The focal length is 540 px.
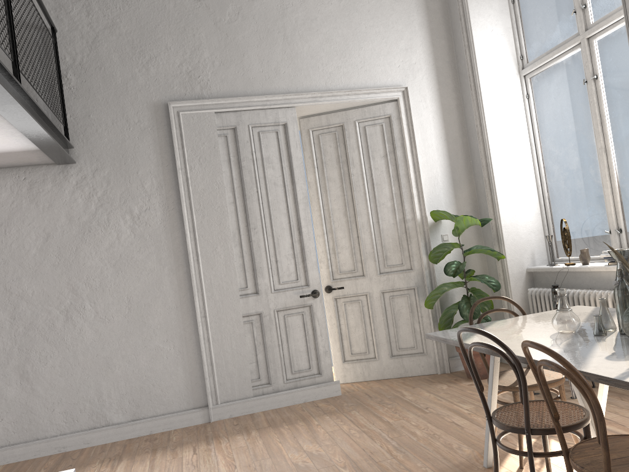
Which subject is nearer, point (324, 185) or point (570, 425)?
point (570, 425)

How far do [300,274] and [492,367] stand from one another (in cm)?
260

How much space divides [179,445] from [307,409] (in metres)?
1.15

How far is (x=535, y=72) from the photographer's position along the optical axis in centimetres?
529

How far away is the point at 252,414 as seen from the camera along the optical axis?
4954 mm

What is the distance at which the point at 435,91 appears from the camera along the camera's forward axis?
5660 millimetres

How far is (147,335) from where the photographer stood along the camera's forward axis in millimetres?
4849

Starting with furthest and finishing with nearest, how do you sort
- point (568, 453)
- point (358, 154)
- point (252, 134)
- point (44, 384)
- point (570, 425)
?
1. point (358, 154)
2. point (252, 134)
3. point (44, 384)
4. point (570, 425)
5. point (568, 453)

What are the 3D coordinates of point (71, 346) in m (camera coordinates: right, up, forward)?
(-2.10, -0.92, 4.70)

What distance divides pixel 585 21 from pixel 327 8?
2.36m

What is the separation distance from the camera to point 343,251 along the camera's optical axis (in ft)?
18.6

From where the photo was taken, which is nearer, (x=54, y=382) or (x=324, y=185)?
(x=54, y=382)

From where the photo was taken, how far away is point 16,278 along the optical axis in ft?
15.2

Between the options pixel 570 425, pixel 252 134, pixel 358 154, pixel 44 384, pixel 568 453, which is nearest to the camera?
pixel 568 453

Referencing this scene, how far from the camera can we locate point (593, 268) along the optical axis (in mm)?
4493

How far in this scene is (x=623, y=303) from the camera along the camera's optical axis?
2506 mm

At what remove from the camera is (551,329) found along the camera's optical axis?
9.53 ft

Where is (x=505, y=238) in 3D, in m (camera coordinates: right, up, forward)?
(1.87, 0.02, 5.33)

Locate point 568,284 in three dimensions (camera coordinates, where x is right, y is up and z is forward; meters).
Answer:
(2.29, -0.39, 4.91)

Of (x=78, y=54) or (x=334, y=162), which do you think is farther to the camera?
(x=334, y=162)

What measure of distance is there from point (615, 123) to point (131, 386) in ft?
15.3

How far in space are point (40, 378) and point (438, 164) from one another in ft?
13.8

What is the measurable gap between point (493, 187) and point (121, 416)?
4061 mm
